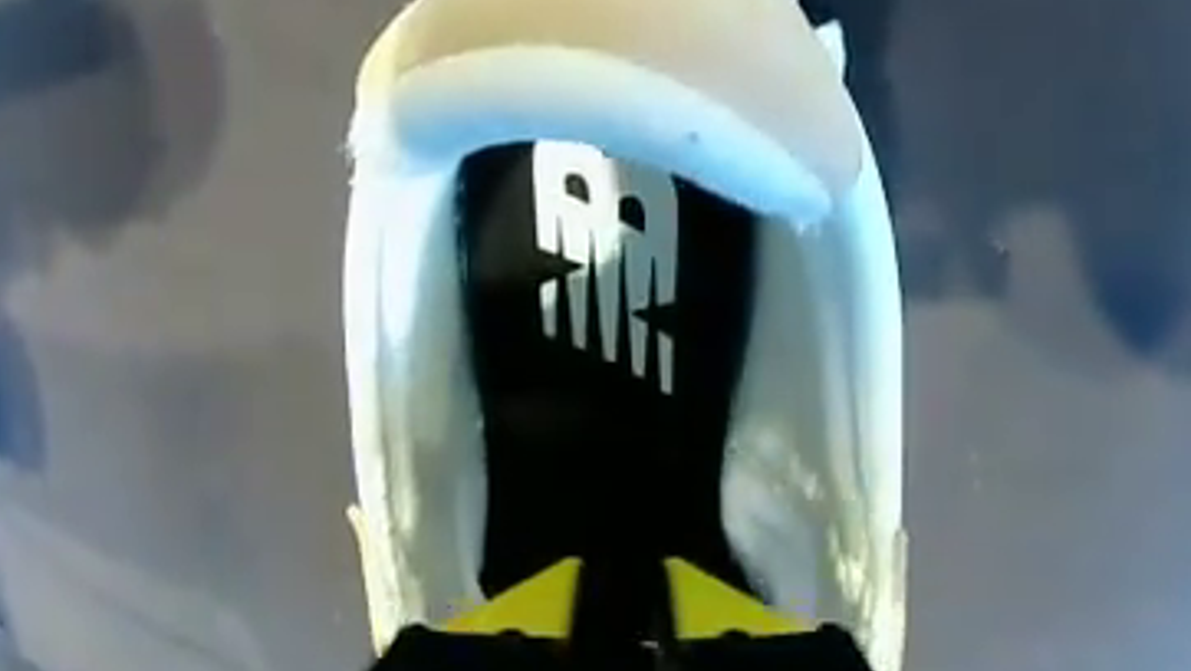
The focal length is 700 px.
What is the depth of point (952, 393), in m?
0.19
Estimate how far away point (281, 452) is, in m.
0.22
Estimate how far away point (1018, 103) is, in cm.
15.5
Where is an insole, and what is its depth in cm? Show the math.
Location: (603, 271)
Opposite edges: (485, 419), (728, 419)
Span in pixels = 728 - 485 = 243 px
Actual span ≈ 5.1 cm
Distance = focal length * actual span / span in pixels = 700 * 5.1 / 243 = 14.7 cm
